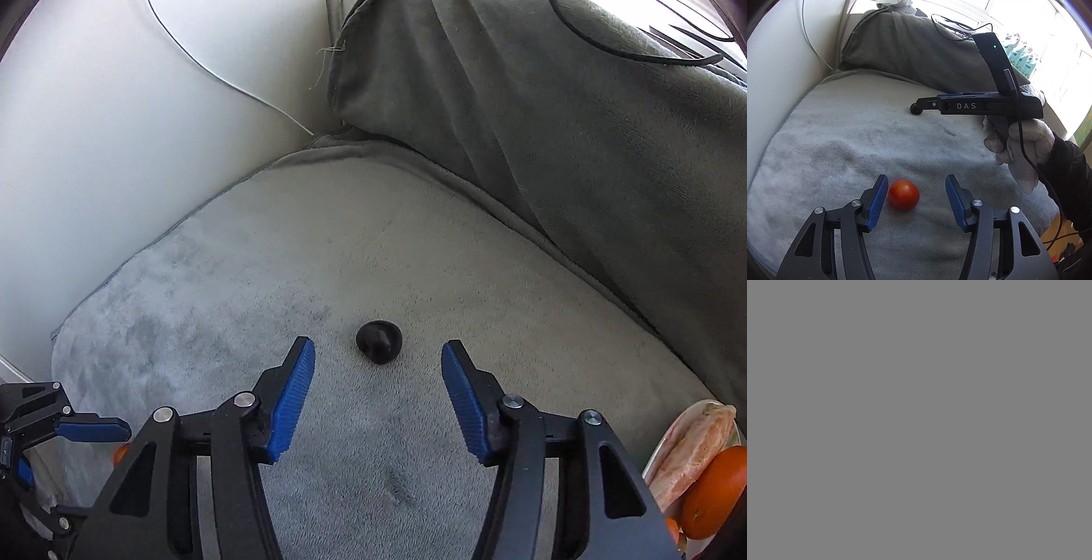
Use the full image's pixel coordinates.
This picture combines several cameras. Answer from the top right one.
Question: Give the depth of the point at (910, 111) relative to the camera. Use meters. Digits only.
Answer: 0.252

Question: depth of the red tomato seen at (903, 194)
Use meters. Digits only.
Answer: 0.113

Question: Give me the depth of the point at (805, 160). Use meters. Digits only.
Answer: 0.117

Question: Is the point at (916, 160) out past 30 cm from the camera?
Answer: no

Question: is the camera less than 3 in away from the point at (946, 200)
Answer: no

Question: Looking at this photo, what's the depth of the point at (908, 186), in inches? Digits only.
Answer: 4.8

